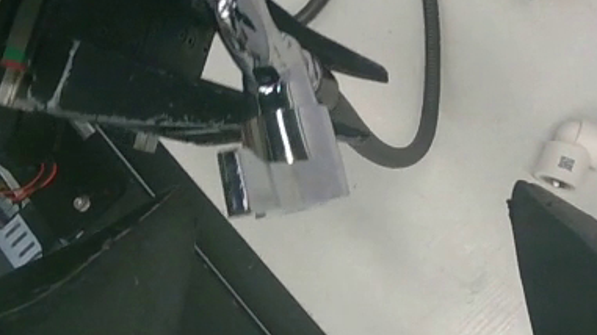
Query: If we want the gripper farther from the chrome faucet, do we nudge it right or left?
Result: right
Query: Moving the white elbow fitting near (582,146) horizontally to reach the chrome faucet: right or left?
Result: left
Query: Look at the white elbow fitting. Is the chrome faucet farther from the camera than that, or closer?
Result: closer
